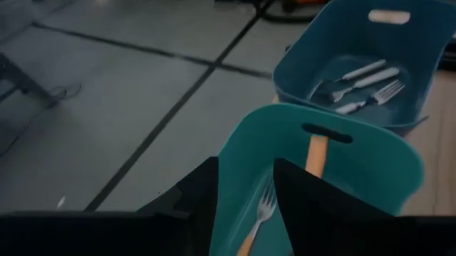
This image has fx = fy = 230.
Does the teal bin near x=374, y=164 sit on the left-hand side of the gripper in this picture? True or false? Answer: false
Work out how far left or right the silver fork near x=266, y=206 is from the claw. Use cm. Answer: Something like 4 centimeters to the right.
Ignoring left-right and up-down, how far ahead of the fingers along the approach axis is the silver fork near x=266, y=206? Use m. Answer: 0.17 meters more.
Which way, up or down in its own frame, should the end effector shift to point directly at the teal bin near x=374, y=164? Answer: Move down.
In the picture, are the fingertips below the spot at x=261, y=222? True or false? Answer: False.
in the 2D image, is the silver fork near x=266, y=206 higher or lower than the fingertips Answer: In the 2D image, the silver fork near x=266, y=206 appears lower than the fingertips.
